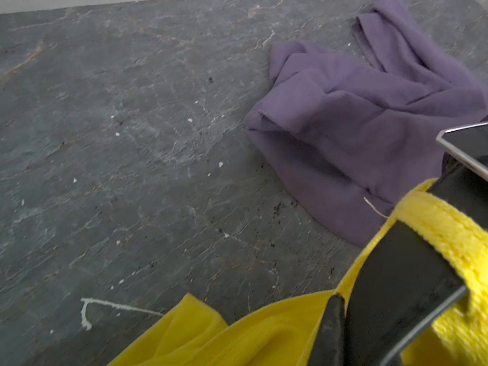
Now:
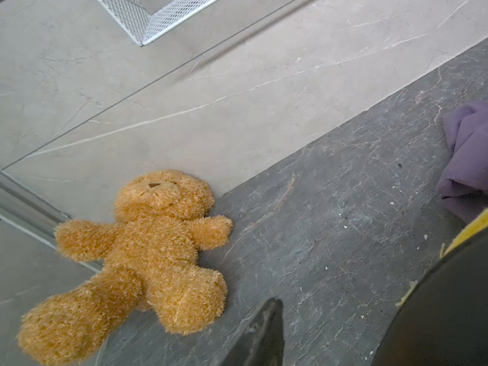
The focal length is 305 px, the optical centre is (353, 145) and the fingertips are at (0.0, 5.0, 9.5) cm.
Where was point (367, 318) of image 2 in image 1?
[125, 244]
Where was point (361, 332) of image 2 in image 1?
[112, 259]
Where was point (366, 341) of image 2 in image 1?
[116, 269]
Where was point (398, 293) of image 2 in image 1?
[172, 219]
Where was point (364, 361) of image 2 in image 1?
[109, 291]
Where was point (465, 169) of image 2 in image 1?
[279, 107]
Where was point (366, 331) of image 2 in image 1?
[119, 258]
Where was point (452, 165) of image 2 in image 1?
[269, 99]
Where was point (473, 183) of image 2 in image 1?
[283, 123]
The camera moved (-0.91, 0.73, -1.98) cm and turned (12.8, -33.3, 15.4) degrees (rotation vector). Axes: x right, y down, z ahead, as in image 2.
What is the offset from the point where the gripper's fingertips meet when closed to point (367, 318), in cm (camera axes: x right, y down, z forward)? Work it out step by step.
Match in image 1: (125, 244)
Lens distortion: small, but non-square pixels can throw off triangulation
Depth ≈ 33.3 cm
Right of the camera ≈ 1.5 cm
Down from the camera ≈ 17.7 cm
From the fingertips = (right, down, depth) − fingertips = (1.5, 17.7, 33.3) − (0.0, 5.0, 9.5) = (1.5, 12.7, 23.8) cm
Between the fingers? no
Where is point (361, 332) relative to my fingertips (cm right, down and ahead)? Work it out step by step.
Match in image 1: (112, 259)
Lens distortion: small, but non-square pixels can throw off triangulation
Depth ≈ 32.5 cm
Right of the camera ≈ 0.9 cm
Down from the camera ≈ 18.6 cm
From the fingertips = (right, down, depth) − fingertips = (0.9, 18.6, 32.5) − (0.0, 5.0, 9.5) = (0.9, 13.6, 23.0) cm
Between the fingers? no
